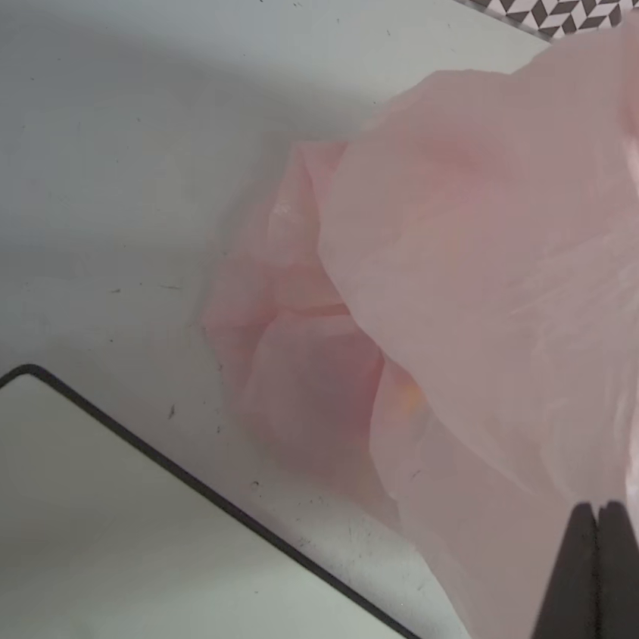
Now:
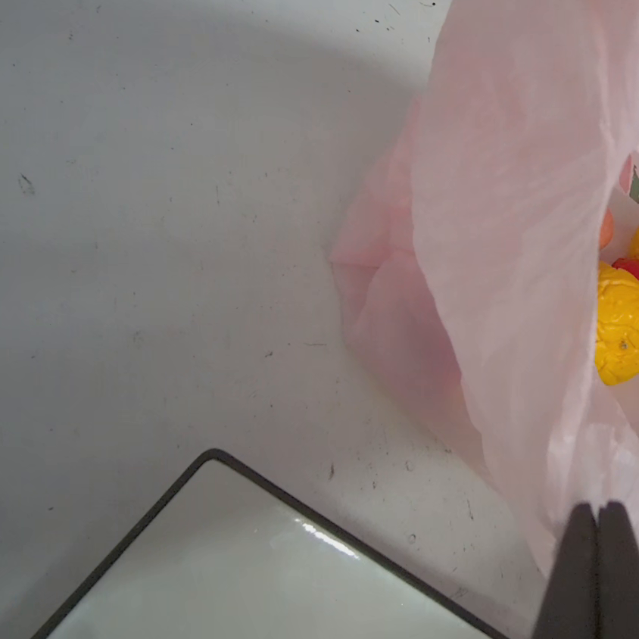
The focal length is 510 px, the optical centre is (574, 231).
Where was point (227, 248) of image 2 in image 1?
[87, 185]
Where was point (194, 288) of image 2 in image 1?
[42, 218]
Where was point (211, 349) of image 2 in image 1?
[53, 280]
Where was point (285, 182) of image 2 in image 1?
[165, 132]
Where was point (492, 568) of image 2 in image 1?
[341, 521]
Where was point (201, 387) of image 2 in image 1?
[35, 316]
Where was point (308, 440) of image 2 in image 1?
[153, 379]
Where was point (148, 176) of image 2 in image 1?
[4, 104]
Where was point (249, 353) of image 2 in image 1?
[97, 289]
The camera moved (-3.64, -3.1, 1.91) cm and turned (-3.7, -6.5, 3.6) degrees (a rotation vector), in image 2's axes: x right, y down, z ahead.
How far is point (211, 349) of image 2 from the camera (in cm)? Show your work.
Same point in image 1: (53, 280)
Lens distortion: small, but non-square pixels can throw off triangulation
Depth by eye ≈ 22.5 cm
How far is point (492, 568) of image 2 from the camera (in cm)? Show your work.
Same point in image 1: (341, 521)
Lens distortion: small, but non-square pixels can throw off triangulation
Depth by eye ≈ 24.6 cm
